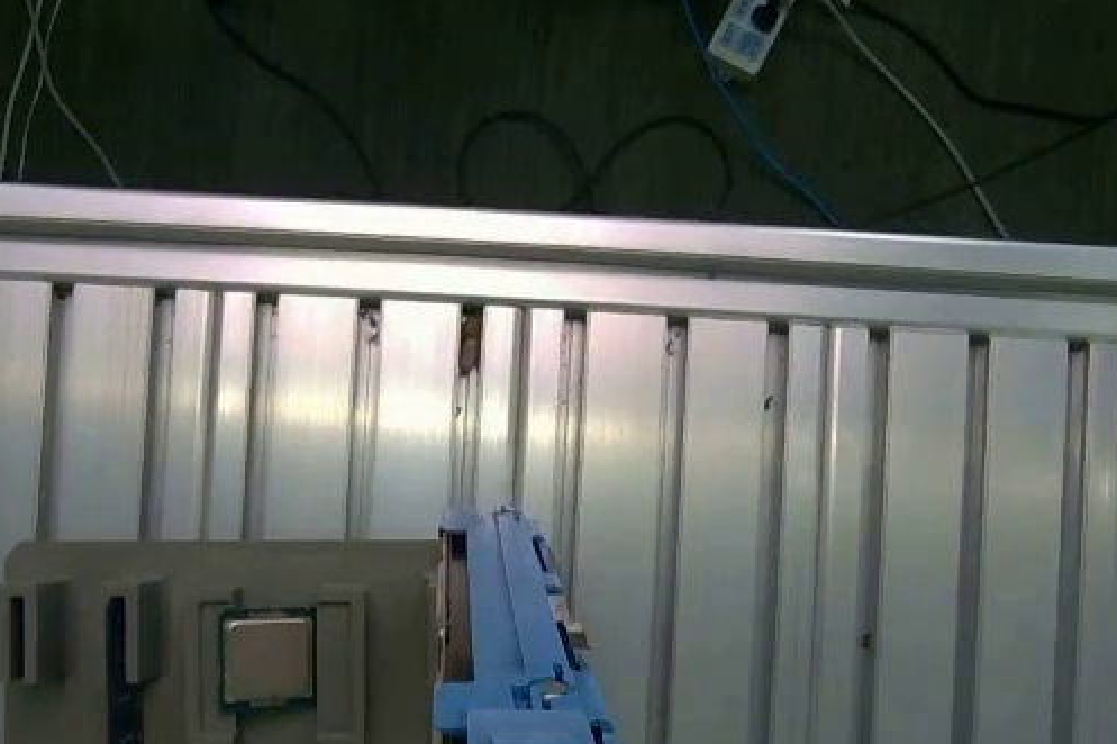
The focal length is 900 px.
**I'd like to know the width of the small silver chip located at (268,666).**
My estimate is 31 millimeters.

